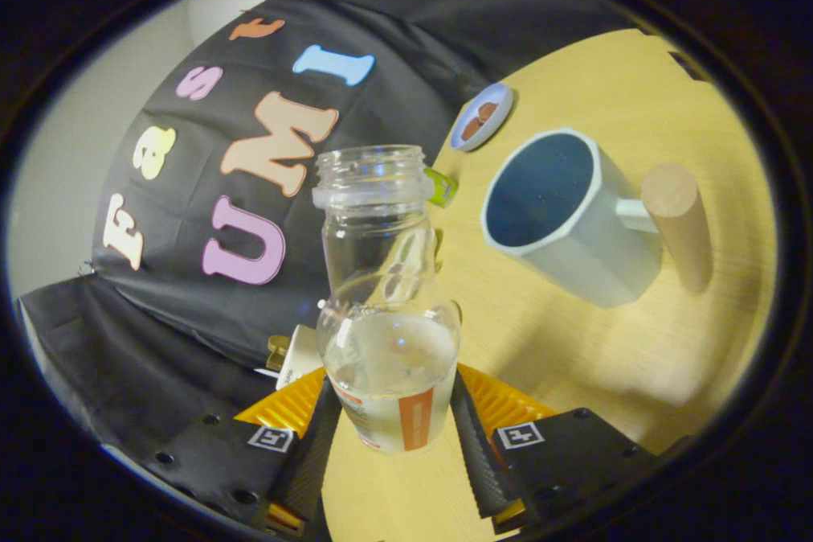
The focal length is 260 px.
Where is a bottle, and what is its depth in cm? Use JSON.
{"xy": [386, 301], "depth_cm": 9.1}
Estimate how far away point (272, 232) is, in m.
0.758
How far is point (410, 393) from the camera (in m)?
0.093
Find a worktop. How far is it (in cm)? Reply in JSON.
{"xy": [586, 342], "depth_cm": 15.6}
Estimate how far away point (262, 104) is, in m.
0.643
